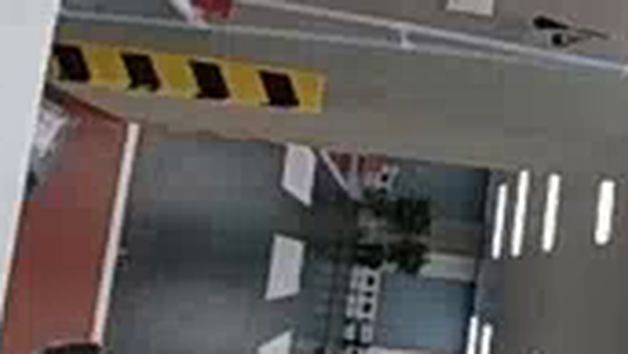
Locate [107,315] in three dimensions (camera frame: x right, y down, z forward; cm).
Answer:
(-76.9, 52.6, 311.8)

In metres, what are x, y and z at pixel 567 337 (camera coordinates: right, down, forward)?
(2.313, 1.460, 6.979)

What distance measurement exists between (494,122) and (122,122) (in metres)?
1.517

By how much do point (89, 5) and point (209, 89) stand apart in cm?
38.3

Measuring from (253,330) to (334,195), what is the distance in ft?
15.186

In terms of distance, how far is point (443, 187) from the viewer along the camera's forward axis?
1337.7 cm

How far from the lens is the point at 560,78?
2.026 metres

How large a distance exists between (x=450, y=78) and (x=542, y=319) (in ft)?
22.051

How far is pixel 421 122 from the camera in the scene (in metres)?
2.163

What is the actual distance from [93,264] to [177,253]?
1.012 metres

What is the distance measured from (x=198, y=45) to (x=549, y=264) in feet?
22.515

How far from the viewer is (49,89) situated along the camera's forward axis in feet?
8.039

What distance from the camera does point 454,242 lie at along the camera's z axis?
1321.7 cm

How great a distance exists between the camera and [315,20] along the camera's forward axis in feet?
6.851

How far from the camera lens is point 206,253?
4480 millimetres

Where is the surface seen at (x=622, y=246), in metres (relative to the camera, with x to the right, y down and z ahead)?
(2.294, 0.515, 5.651)

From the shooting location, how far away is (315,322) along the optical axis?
10.375 metres

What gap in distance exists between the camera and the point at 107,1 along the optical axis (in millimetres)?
2161

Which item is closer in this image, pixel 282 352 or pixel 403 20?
pixel 403 20
